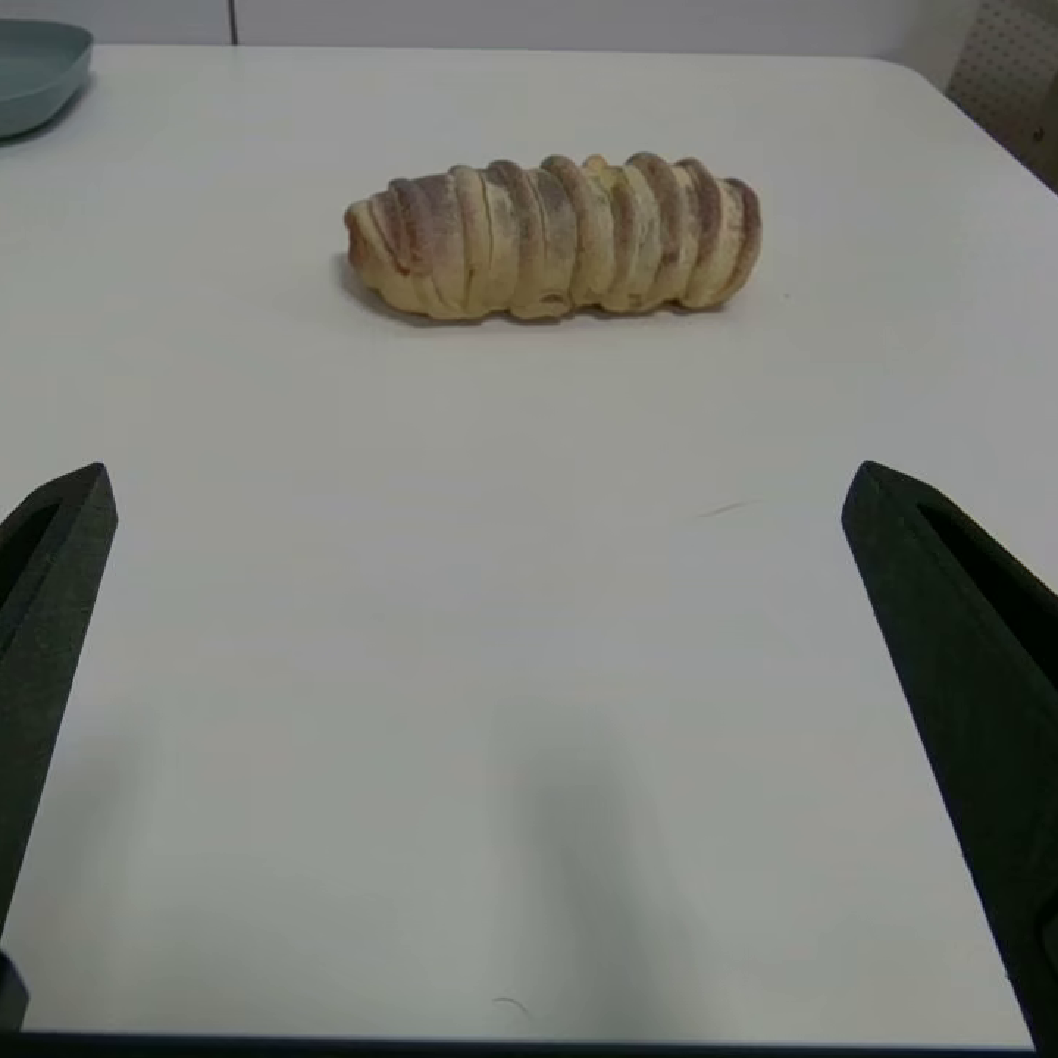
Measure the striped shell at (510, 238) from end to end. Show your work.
True size ≈ 14.5 cm
Opposite edges: (349, 249), (759, 223)
Size in pixels = √((759 − 349)² + (249 − 223)²) = 411 px
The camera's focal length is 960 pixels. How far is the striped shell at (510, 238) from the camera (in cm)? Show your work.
Depth = focal length × true size ÷ size in pixels = 960 × 14.5 ÷ 411 = 33.9 cm
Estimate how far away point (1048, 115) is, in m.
0.760
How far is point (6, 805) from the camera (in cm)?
8.6
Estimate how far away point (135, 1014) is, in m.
0.174
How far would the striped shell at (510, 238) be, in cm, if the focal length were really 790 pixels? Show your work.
Depth = focal length × true size ÷ size in pixels = 790 × 14.5 ÷ 411 = 27.9 cm
